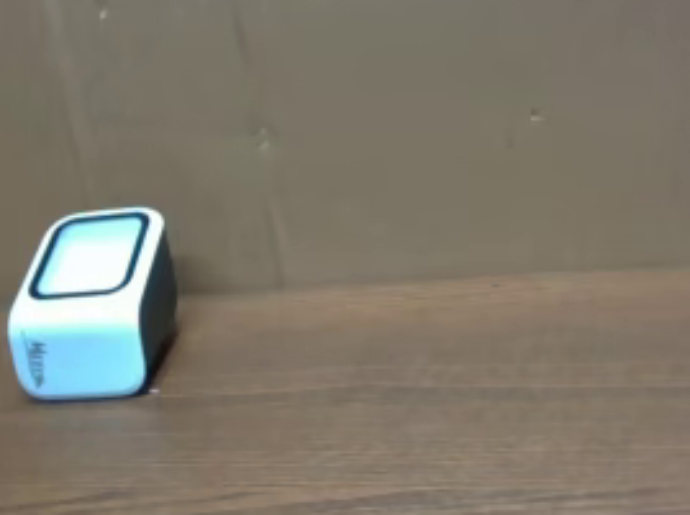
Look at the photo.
A grasp on the scanner seen at column 93, row 306 requires a jaw opening of about 4.2 inches.
Looking through the camera, the scanner seen at column 93, row 306 is about 20.4 inches away.
